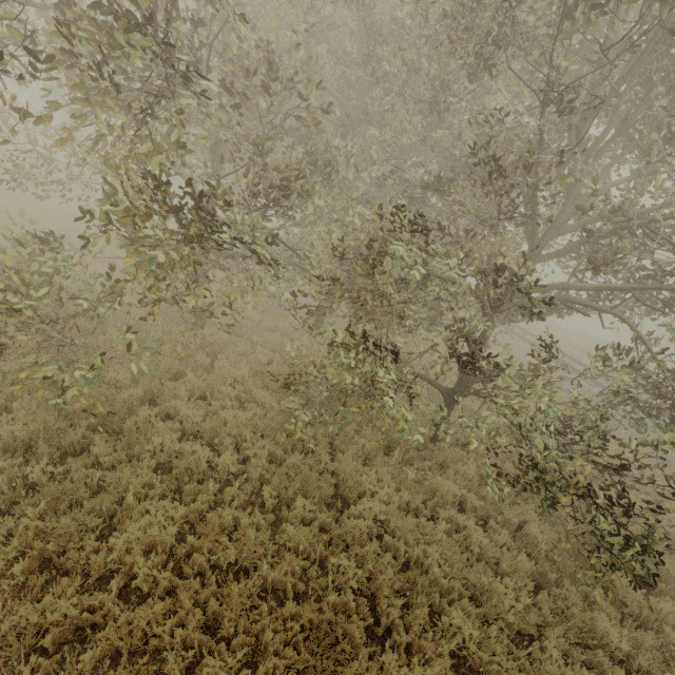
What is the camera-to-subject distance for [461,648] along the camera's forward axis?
4.93 metres

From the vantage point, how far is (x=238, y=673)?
13.2 feet

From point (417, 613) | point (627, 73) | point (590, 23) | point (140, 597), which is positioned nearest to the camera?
point (590, 23)

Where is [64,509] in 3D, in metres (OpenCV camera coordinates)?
(-3.95, 2.50, 4.89)

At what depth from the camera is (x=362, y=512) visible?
20.1 feet

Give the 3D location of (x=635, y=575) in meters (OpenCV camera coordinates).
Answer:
(3.65, 2.91, 4.13)

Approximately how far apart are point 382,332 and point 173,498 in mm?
4537

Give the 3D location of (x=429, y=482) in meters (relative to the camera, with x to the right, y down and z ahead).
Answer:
(1.89, 2.98, 6.93)

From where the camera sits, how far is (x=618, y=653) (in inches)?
205

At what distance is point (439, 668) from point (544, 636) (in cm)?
226

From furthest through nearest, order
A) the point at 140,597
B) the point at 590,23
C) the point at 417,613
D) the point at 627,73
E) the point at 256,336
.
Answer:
the point at 256,336, the point at 627,73, the point at 417,613, the point at 140,597, the point at 590,23

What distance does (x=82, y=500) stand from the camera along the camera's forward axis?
520cm

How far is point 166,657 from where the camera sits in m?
3.78

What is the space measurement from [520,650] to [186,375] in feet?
27.3

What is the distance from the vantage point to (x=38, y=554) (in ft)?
14.2

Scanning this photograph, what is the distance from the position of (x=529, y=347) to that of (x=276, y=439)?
15281 millimetres

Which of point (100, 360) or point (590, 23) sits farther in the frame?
point (100, 360)

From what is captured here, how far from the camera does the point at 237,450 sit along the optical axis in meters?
7.00

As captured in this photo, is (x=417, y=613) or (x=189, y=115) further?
(x=189, y=115)

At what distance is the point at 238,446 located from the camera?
261 inches

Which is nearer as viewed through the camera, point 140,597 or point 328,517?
point 140,597

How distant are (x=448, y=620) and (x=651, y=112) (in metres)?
8.38

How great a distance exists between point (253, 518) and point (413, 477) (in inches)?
134
